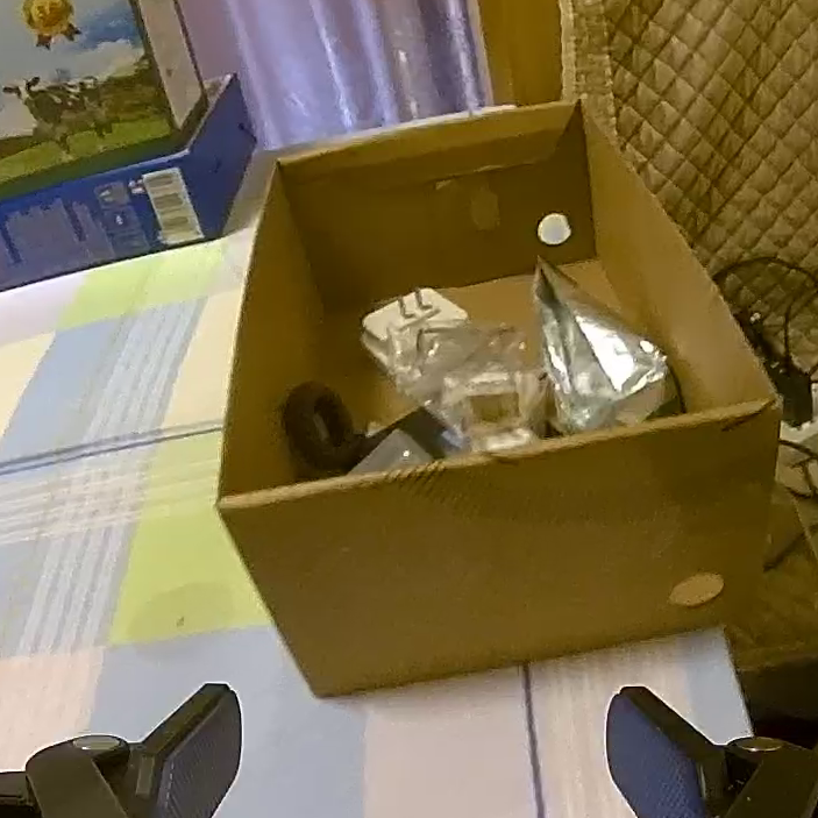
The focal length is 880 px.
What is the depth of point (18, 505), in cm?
55.3
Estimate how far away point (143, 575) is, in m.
0.484
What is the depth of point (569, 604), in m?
0.362
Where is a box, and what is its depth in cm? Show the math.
Pixel: (552, 548)
Opposite edges: (224, 438), (745, 343)
Apparent size = √((745 − 224)² + (438 − 343)²) = 530 px
Real size ≈ 21.9 cm
Distance from the camera = focal length × real size ÷ apparent size = 880 × 21.9 ÷ 530 = 36.4 cm
